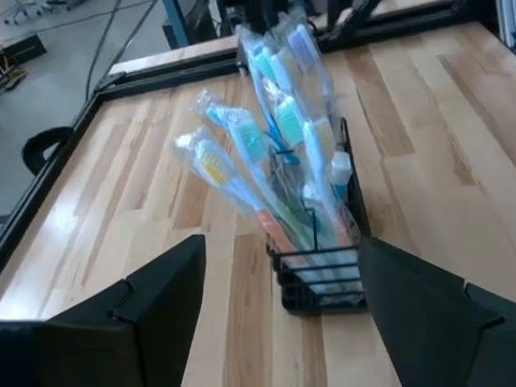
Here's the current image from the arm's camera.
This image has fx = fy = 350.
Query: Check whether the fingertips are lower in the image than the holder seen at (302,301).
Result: no
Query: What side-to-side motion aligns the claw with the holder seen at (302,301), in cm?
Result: 4 centimeters right
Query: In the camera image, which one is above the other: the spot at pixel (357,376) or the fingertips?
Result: the fingertips
